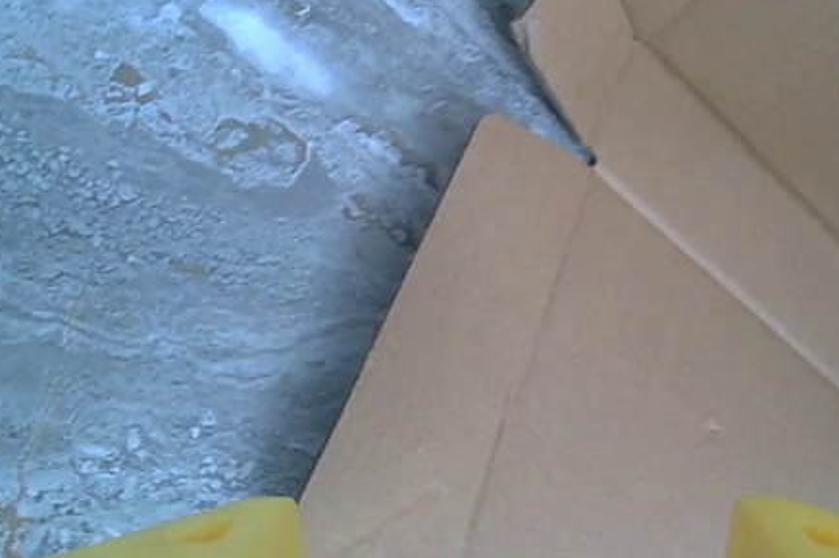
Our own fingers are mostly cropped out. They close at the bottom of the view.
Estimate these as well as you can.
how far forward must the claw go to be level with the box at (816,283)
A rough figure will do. 20 centimetres
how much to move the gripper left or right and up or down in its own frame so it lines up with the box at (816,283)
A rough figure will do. 12 centimetres to the right, 7 centimetres down
